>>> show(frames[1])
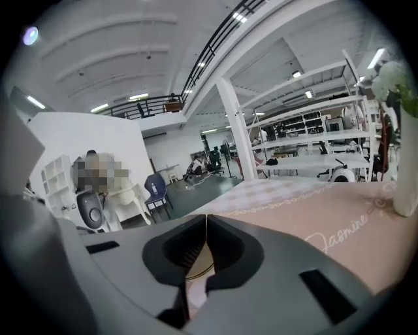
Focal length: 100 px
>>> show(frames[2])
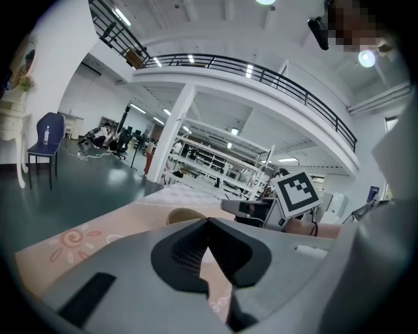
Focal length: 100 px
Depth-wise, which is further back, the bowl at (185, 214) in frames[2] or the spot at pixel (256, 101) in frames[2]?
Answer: the spot at pixel (256, 101) in frames[2]
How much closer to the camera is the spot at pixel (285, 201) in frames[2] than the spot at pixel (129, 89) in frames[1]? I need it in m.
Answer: 4.05 meters
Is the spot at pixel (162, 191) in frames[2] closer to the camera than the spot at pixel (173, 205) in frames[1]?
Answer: yes
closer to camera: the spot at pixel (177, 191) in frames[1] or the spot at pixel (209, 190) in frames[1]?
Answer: the spot at pixel (209, 190) in frames[1]
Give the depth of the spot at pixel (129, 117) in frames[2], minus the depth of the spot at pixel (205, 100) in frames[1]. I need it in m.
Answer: 1.79 meters
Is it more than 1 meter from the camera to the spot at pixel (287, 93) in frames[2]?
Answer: yes
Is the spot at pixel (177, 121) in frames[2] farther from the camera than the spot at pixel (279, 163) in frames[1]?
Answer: yes
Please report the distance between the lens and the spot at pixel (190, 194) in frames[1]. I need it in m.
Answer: 2.55 meters
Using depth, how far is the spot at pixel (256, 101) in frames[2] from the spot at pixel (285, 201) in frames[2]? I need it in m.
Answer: 2.19 meters
